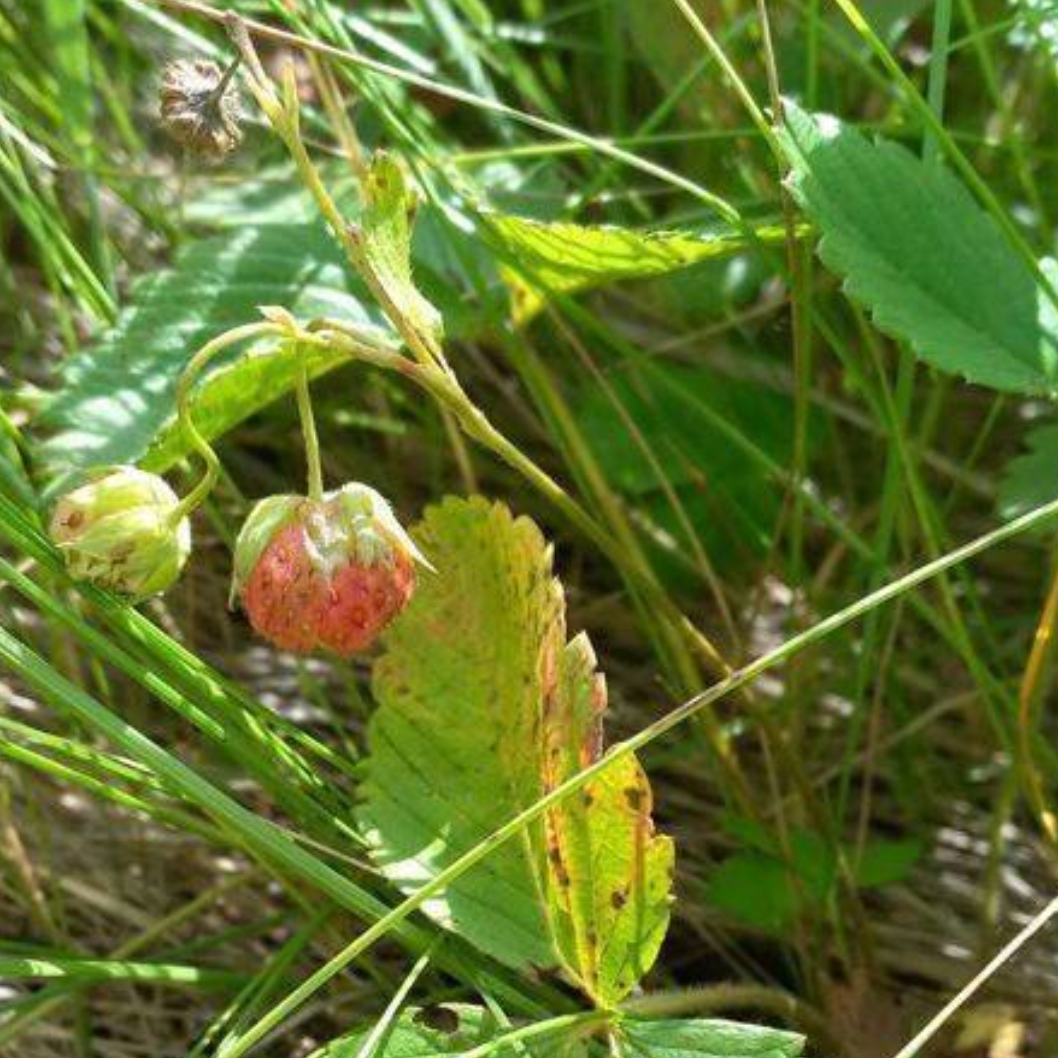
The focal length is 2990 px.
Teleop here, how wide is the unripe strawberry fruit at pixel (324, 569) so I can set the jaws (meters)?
0.013 m.
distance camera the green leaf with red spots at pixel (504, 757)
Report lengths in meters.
0.217 m.
